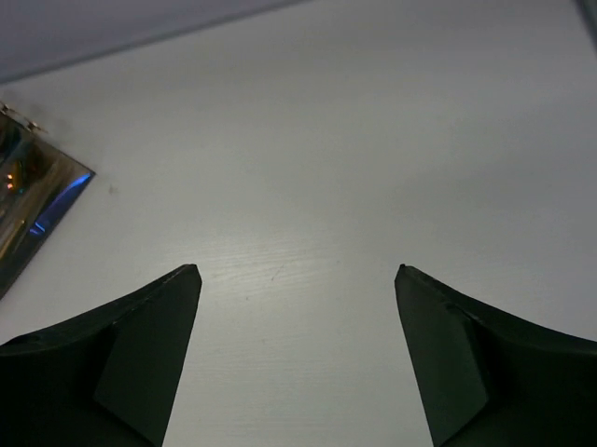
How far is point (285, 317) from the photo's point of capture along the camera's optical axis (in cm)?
39.0

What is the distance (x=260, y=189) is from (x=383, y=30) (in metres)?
0.274

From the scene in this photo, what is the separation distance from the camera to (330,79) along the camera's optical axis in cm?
48.1

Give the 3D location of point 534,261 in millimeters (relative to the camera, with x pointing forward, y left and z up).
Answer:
(348, -229, -38)

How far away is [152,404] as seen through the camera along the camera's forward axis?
0.104 meters

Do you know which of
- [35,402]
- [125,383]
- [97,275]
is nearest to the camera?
[35,402]

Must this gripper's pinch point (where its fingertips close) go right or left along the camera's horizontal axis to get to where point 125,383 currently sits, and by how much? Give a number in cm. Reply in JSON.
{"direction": "left", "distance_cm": 4.1}

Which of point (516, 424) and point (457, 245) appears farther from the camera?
point (457, 245)

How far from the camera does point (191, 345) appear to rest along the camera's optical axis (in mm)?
405

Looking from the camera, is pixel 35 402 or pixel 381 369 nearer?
pixel 35 402

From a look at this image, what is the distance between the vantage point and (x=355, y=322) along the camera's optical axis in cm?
37.0

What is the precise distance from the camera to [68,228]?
1.655 feet

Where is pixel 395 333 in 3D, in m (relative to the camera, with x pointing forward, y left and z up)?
(0.357, -0.098, -0.109)

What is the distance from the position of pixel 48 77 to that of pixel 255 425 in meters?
0.656

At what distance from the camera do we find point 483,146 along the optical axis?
0.398 meters

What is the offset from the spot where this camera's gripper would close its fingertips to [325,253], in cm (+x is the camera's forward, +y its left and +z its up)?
(25.3, -3.2, -1.4)

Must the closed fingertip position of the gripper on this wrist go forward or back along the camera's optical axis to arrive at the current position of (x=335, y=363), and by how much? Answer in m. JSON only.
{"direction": "forward", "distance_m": 0.213}

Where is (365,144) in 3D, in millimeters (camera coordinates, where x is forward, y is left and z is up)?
(434, -83, 91)

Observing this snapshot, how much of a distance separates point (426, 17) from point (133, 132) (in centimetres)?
43.6

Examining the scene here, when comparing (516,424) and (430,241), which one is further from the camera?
(430,241)

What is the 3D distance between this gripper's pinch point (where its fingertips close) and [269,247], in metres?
0.274

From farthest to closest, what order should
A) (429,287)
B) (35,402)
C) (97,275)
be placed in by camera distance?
1. (97,275)
2. (429,287)
3. (35,402)

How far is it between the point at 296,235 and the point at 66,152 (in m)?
0.396

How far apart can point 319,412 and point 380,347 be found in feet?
0.278

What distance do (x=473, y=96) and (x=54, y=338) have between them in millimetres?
465

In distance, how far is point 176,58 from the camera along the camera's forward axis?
0.569m

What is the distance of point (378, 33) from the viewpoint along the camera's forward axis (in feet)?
1.605
